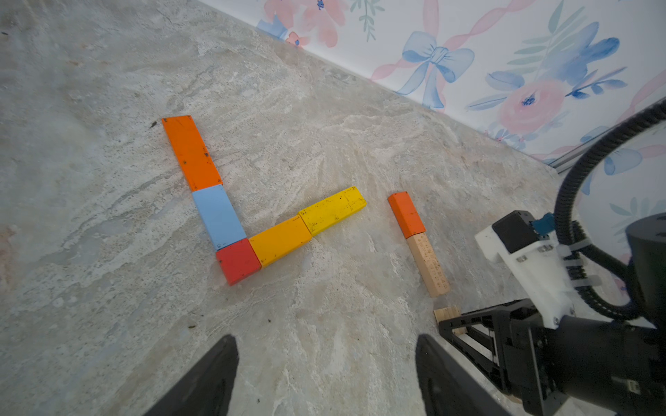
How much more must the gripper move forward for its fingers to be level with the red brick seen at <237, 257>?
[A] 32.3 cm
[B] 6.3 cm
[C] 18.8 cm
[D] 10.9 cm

D

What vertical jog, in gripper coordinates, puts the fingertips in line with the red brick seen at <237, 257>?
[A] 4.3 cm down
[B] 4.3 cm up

A

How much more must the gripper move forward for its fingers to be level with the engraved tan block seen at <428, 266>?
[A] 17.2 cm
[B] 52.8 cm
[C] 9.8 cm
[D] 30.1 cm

A

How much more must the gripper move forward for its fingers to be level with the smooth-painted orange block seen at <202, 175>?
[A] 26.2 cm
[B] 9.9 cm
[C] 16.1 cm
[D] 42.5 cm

C

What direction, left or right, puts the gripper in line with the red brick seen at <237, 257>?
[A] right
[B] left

B

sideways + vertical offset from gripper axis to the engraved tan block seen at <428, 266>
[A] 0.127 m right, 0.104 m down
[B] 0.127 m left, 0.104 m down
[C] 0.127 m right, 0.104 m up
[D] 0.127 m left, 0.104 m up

A

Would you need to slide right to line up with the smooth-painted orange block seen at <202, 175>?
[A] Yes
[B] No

B

